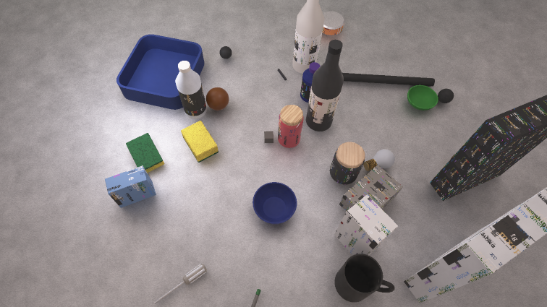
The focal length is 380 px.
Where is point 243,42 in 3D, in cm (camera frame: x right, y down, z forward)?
(-10.1, -36.7, 125.3)

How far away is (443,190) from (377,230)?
0.294m

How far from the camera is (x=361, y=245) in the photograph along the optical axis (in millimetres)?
842

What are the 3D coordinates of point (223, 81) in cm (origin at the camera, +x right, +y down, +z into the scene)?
(-15.5, -22.2, 117.1)

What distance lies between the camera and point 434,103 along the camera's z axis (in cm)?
112.3

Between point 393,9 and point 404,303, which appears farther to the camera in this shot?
point 393,9

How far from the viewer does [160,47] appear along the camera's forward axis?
3.998 feet

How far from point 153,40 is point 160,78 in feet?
0.441

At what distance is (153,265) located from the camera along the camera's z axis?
898mm

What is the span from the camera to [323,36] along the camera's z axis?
1.273 metres

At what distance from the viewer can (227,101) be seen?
1.088m

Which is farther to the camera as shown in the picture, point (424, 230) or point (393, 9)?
point (393, 9)

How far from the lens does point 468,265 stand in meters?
0.645

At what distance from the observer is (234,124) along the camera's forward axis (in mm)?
1096

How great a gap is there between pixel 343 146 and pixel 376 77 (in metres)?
0.331

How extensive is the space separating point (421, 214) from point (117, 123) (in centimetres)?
86.5

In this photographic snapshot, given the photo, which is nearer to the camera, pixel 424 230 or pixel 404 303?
pixel 404 303

